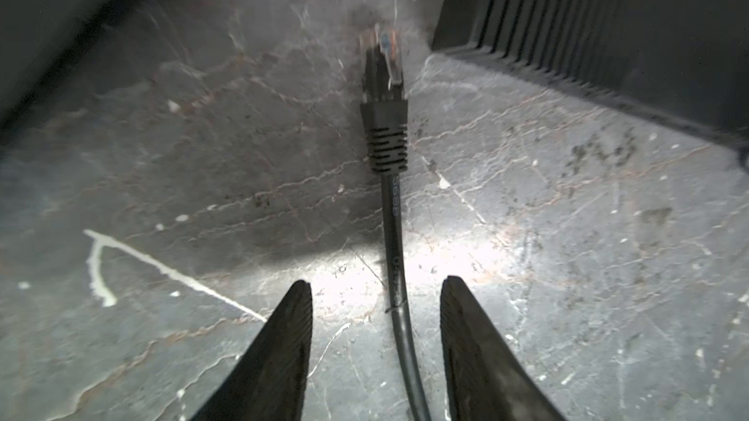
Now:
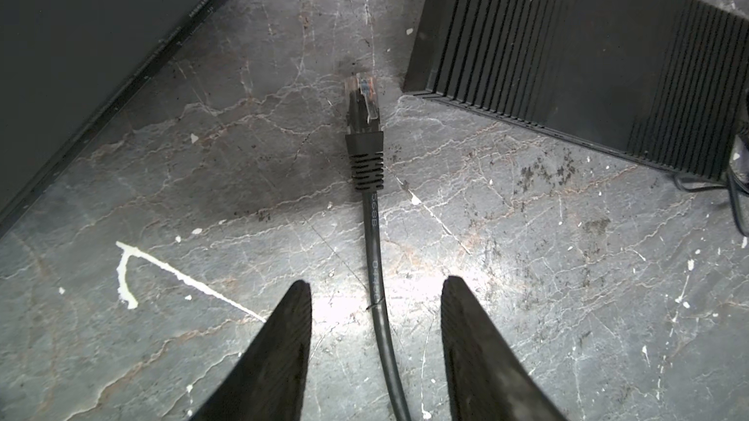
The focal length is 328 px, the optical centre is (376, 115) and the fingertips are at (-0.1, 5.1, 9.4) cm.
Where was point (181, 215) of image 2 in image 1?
[161, 199]
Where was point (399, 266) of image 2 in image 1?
[423, 260]
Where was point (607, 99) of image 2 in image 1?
[698, 58]
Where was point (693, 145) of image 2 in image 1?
out of view
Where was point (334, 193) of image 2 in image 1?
[346, 175]
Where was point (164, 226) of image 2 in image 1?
[142, 211]
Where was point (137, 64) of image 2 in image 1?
[84, 4]
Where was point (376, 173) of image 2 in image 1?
[399, 152]
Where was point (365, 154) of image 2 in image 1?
[385, 127]
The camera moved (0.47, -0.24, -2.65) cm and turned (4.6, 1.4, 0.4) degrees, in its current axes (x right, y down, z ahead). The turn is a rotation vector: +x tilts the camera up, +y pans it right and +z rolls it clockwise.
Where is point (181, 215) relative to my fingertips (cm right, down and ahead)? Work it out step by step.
Same point in image 1: (161, 199)
Lens distortion: small
Corrected for the turn = (161, 199) rotated by (-4.6, -1.4, -0.4) degrees = (145, 231)
Shift in x = 145 - 181 = -36 px
Pixels from centre = 145 - 376 = -231 px
Depth = (focal length · move right - pixels from centre · move ahead) / shift = (328 · 0.47 - (-231) · (-2.65)) / (-36) = (154.16 - 612.15) / (-36) = -457.99 / (-36) = 12.7 cm
Right of the camera ≈ -7.6 cm
Down from the camera ≈ 3.6 cm
Offset = (right, down, depth) - fingertips = (-7.6, 3.6, 12.7) - (-0.1, 5.1, 9.4) = (-7.5, -1.5, 3.3) cm
Would closing now pinch that exact spot? no
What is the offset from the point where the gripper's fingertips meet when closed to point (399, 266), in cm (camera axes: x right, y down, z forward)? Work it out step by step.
Same point in image 1: (423, 260)
Lens distortion: small
Corrected for the turn = (423, 260) rotated by (-4.6, -1.4, -0.4) degrees = (418, 292)
Shift in y = 292 - 266 = 26 px
Pixels from centre = 292 - 115 = 177 px
Depth = (focal length · move down - pixels from centre · move ahead) / shift = (328 · (-0.24) - 177 · (-2.65)) / 26 = (-78.72 - (-469.05)) / 26 = 390.33 / 26 = 15.0 cm
Right of the camera ≈ 1.1 cm
Down from the camera ≈ 6.5 cm
Offset = (right, down, depth) - fingertips = (1.1, 6.5, 15.0) - (-0.1, 5.1, 9.4) = (1.2, 1.4, 5.6) cm
Would closing now pinch that exact spot? no
